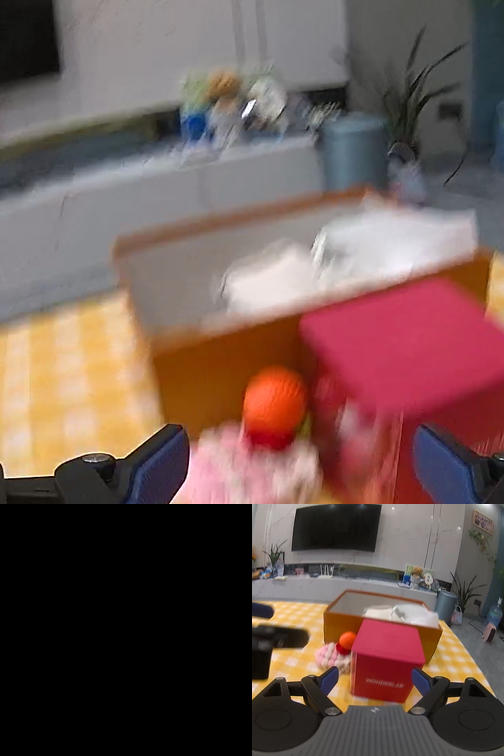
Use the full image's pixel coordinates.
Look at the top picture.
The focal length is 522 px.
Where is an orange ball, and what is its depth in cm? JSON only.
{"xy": [276, 398], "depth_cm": 34.1}
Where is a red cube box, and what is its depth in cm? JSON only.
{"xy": [410, 374], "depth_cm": 29.2}
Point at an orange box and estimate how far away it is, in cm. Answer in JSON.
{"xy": [229, 353], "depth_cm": 35.9}
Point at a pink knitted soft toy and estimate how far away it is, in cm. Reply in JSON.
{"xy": [250, 479], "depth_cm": 34.3}
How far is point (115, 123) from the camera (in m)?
1.839
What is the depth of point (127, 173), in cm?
175.2
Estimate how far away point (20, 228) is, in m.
1.583
